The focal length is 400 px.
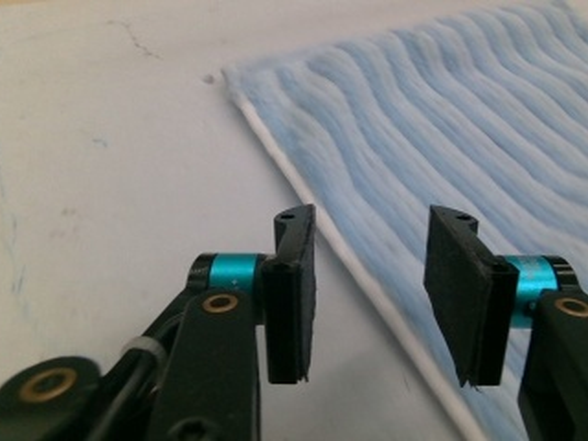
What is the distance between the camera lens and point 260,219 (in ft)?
0.49

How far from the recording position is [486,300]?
0.231ft

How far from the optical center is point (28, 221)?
0.471ft

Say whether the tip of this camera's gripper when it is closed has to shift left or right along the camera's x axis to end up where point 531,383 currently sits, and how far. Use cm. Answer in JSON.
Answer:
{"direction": "right", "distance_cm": 2.2}

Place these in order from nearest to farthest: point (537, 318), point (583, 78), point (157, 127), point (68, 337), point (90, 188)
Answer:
point (537, 318) < point (68, 337) < point (90, 188) < point (157, 127) < point (583, 78)

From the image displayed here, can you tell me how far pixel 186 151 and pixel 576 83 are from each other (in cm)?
21.9

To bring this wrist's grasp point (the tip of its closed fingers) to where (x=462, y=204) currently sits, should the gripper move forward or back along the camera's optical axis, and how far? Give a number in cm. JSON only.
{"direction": "forward", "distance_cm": 4.6}

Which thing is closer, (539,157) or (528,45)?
(539,157)

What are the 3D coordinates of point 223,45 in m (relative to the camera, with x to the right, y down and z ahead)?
(-0.036, -0.091, 0.212)

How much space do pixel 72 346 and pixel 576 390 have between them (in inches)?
4.87

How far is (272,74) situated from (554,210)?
144 mm

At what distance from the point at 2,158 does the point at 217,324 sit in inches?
5.51

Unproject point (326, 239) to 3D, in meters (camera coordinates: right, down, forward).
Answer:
(0.012, 0.007, 0.145)

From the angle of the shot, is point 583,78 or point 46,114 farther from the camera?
point 583,78

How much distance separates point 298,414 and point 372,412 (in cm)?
2.1

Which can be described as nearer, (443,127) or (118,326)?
(118,326)

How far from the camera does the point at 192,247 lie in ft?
0.46

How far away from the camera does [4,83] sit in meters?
0.18

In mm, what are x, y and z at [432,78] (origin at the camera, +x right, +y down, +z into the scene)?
(75, -77, 208)

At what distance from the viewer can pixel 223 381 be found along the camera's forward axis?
53 millimetres

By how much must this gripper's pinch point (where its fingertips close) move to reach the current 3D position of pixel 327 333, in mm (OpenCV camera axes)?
(-10, 28, 13)

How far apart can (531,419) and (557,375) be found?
0.01 metres

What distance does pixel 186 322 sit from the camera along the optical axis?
6.5cm

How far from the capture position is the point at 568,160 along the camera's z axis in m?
0.18

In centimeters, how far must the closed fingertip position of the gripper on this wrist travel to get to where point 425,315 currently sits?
3.8

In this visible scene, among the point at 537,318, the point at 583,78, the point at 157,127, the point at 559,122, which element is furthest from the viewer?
the point at 583,78

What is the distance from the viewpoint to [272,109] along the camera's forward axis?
185mm
